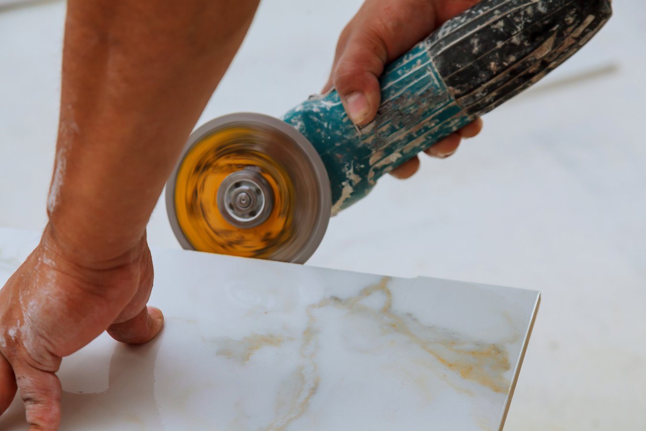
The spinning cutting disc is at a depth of 65 cm.
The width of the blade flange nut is 4 cm.
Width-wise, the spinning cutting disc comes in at 11 cm.
